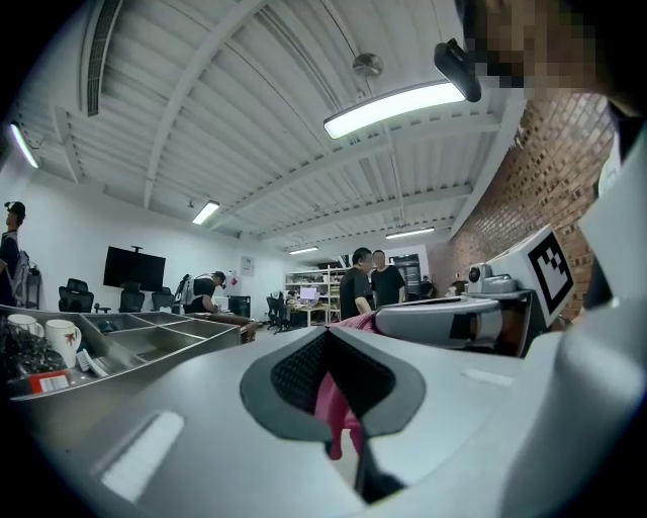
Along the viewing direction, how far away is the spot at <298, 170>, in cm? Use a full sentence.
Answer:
The spot at <298, 170> lies at roughly 205.2 cm from the camera.
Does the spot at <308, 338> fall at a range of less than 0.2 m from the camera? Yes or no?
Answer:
Yes.
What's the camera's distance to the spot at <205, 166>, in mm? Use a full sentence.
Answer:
From the viewpoint of this photo, the spot at <205, 166> is 1757 mm away.
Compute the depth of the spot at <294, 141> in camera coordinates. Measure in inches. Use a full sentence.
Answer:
The range from the camera to the spot at <294, 141> is 64.3 in.
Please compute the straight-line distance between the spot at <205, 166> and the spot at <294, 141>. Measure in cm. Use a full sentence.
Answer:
In the real scene, the spot at <205, 166> and the spot at <294, 141> are separated by 140.6 cm, point to point.
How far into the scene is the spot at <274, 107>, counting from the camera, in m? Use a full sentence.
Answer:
The distance between the lens and the spot at <274, 107> is 1.211 m.
